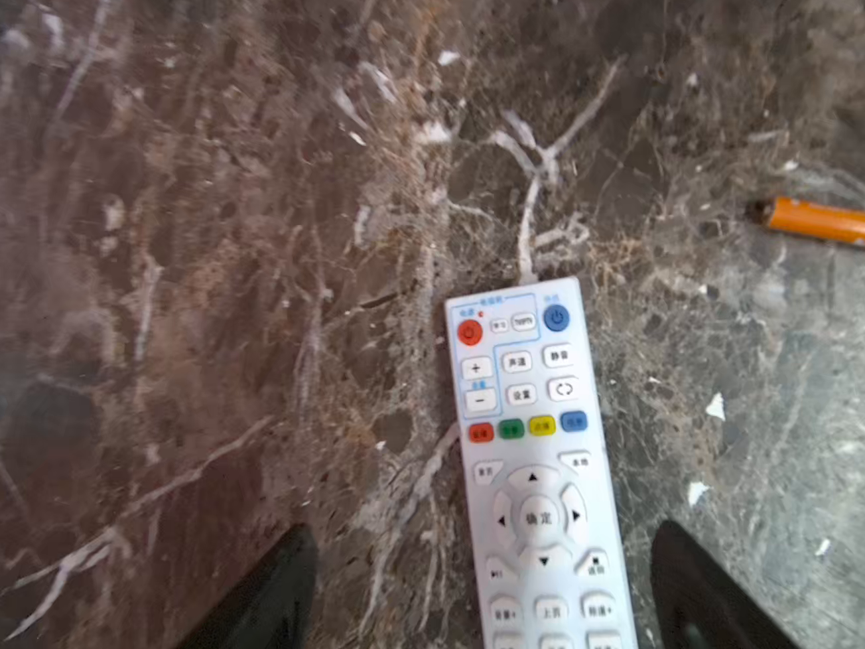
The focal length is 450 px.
If a hand at the photo's centre retreats from the orange strip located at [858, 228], does it go right or left?
left

If the image were flipped top to bottom before planning, on which side, left or right, would the orange strip appear?
right

